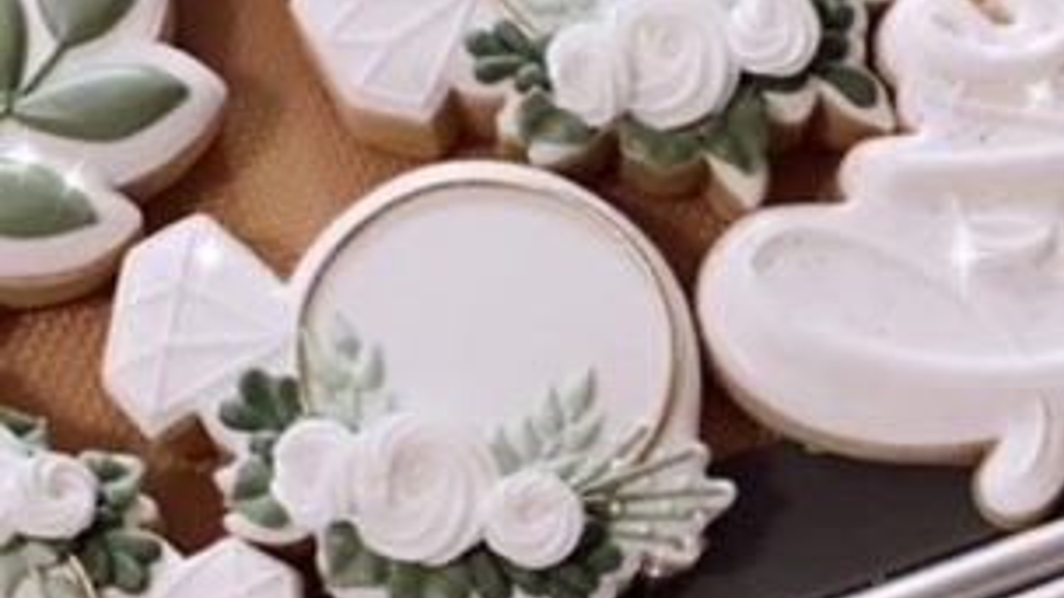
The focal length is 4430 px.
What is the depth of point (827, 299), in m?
0.618
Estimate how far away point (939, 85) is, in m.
0.629
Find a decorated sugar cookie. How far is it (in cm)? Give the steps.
Position in the image: (439, 407)
Edges: (120, 292), (726, 508)
Span in the image = √((726 − 120)² + (508 − 292)²) = 643 px
Real span ≈ 8.8 cm
Depth = focal length × real span ÷ span in the image = 4430 × 8.8 ÷ 643 = 60.6 cm
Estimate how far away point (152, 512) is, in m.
0.598
